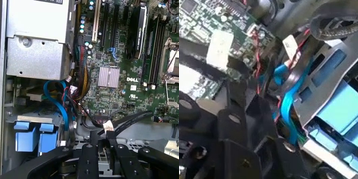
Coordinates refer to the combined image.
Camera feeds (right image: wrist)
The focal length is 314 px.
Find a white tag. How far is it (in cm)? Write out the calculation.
Location: (218, 51)
Edges: (208, 47), (229, 52)
Size in pixels = sqrt((229 - 208)^2 + (52 - 47)^2) = 22 px
Real size: about 1.3 cm
Distance from the camera = focal length * real size / size in pixels = 314 * 1.3 / 22 = 18.6 cm
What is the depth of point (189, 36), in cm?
30.8
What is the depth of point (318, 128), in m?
0.20
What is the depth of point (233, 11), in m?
0.29
